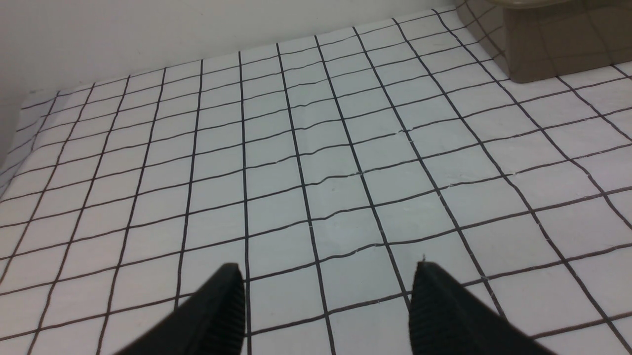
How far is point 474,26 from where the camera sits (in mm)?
463

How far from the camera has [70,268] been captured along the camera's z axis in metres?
0.330

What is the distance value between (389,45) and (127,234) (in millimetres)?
334

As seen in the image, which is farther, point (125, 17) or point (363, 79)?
point (125, 17)

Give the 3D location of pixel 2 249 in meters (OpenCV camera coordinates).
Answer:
(-0.254, 0.053, 0.360)

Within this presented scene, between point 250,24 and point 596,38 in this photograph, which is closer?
point 596,38

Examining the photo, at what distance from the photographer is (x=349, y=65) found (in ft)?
1.579

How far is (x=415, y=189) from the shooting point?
326 mm

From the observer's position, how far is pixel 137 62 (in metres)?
0.560

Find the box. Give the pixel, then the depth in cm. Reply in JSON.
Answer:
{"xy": [553, 44], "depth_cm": 36.6}

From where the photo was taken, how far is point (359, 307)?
0.263m

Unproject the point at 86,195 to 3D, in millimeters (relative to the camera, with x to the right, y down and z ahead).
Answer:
(-203, 11, 393)

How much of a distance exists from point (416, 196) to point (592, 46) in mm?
208

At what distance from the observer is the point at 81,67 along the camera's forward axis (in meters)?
0.559

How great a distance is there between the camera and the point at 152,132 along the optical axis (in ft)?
1.485

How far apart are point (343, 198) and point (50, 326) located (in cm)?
21.5

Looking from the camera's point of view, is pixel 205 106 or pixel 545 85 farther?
pixel 205 106

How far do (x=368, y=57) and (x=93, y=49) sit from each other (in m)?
0.334
